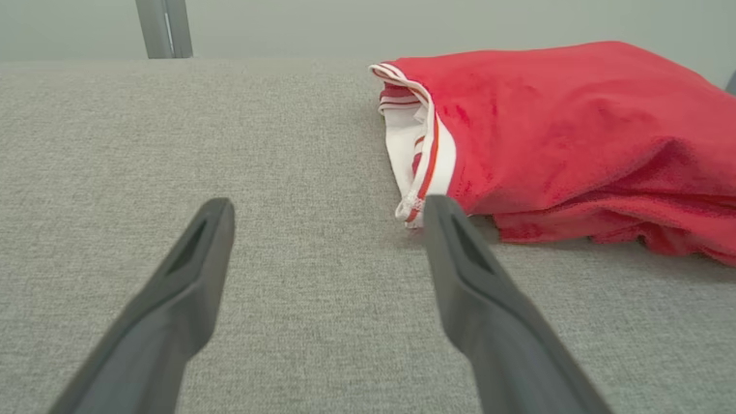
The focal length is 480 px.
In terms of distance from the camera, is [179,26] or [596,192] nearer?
[596,192]

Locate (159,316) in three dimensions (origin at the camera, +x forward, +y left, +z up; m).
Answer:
(0.074, 0.033, -0.018)

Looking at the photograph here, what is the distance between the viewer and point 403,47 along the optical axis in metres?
0.73

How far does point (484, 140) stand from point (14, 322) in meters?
0.24

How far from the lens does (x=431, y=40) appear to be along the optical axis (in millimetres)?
732

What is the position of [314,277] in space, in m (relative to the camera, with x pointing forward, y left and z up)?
(0.222, 0.025, -0.033)

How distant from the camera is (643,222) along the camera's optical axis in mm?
247

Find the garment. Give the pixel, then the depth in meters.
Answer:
(610, 145), 0.228 meters

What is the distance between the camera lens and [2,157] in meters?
0.27

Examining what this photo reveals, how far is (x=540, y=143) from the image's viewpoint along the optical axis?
0.24 metres

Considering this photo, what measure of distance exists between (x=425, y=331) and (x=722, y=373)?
12.4 centimetres

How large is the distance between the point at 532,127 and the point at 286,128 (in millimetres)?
153

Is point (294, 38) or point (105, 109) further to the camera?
point (294, 38)

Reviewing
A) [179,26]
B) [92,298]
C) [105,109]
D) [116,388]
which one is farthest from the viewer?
[179,26]

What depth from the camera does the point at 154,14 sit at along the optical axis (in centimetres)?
63.9

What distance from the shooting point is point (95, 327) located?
192 mm

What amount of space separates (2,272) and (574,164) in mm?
274

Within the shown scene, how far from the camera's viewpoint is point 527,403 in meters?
0.07
